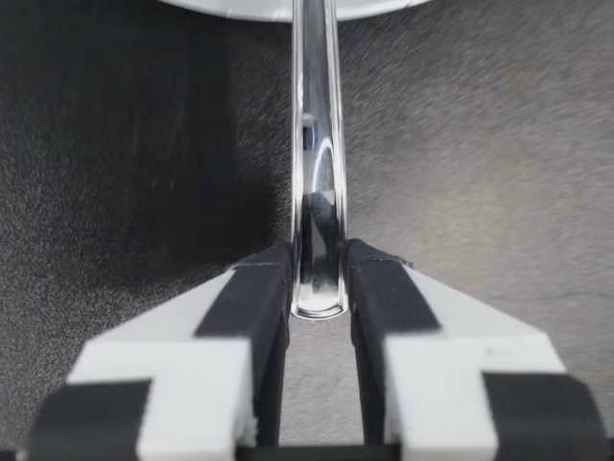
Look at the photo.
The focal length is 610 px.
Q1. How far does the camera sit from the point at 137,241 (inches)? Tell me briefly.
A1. It's 7.5 inches away.

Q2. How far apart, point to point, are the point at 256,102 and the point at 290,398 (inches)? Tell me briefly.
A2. About 3.9 inches, straight-line.

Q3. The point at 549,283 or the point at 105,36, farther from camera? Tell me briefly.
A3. The point at 549,283 is the farther one.

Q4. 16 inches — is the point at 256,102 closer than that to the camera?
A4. yep

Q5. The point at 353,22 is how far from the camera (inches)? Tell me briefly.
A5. The camera is 7.7 inches from the point at 353,22.

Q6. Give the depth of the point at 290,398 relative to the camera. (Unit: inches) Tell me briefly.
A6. It's 8.3 inches away.

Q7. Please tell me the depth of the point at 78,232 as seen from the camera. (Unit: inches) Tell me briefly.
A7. Maybe 7.4 inches.

